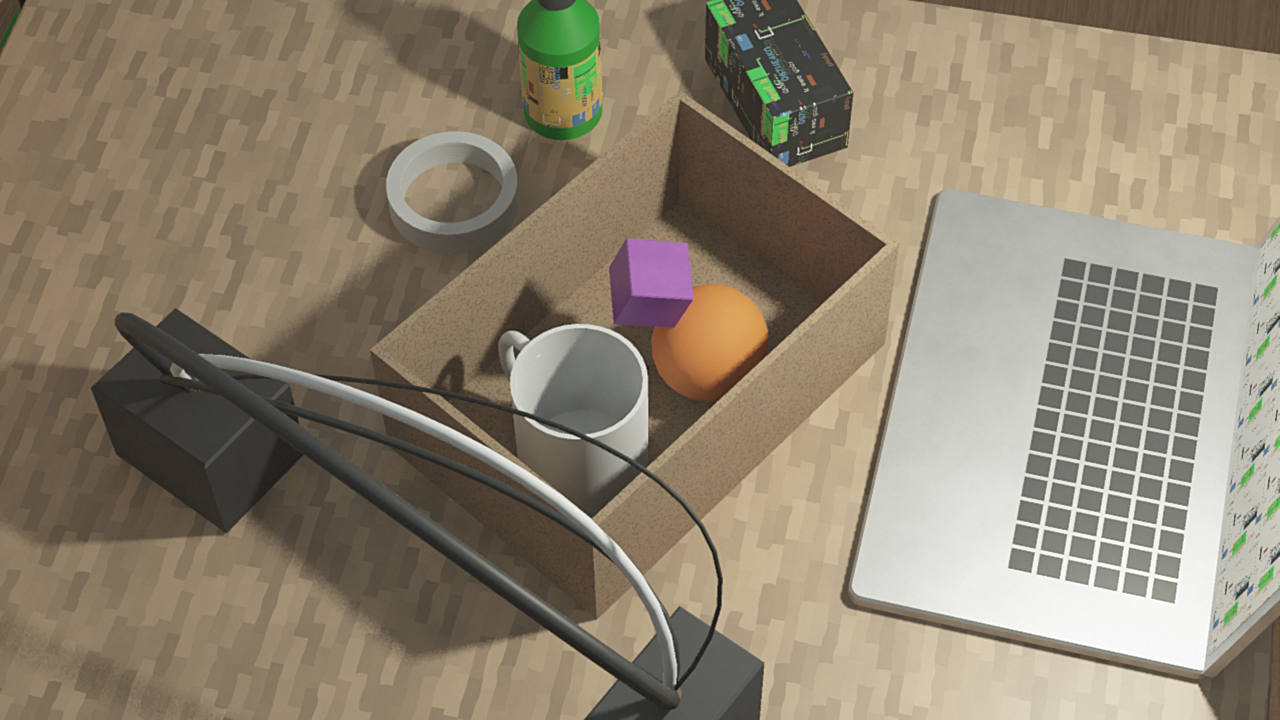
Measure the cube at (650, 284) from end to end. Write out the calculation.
Physical size: about 5.8 cm
Endpoints: (648, 325), (653, 240)
Size in the image = sqrt((653 - 648)^2 + (325 - 240)^2) = 85 px
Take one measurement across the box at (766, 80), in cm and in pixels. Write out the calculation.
Physical size: about 8.6 cm
Endpoints: (730, 101), (825, 47)
Size in the image = sqrt((825 - 730)^2 + (101 - 47)^2) = 109 px
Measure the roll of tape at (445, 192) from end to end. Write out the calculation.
Physical size: about 9.6 cm
Endpoints: (388, 198), (517, 186)
Size in the image = sqrt((517 - 388)^2 + (198 - 186)^2) = 130 px
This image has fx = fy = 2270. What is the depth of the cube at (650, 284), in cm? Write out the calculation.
Distance from the camera = focal length * physical size / size in the image = 2270 * 5.8 / 85 = 154.9 cm
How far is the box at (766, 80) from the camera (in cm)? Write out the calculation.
Distance from the camera = focal length * physical size / size in the image = 2270 * 8.6 / 109 = 179.1 cm
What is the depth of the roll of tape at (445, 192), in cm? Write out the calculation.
Distance from the camera = focal length * physical size / size in the image = 2270 * 9.6 / 130 = 167.6 cm
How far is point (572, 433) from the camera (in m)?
1.26
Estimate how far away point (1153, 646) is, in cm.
147.5
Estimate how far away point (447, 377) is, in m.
1.57
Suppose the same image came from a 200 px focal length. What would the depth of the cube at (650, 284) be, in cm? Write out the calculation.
Distance from the camera = focal length * physical size / size in the image = 200 * 5.8 / 85 = 13.6 cm
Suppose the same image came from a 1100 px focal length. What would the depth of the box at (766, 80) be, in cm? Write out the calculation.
Distance from the camera = focal length * physical size / size in the image = 1100 * 8.6 / 109 = 86.8 cm
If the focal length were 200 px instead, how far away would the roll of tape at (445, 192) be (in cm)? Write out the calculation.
Distance from the camera = focal length * physical size / size in the image = 200 * 9.6 / 130 = 14.8 cm
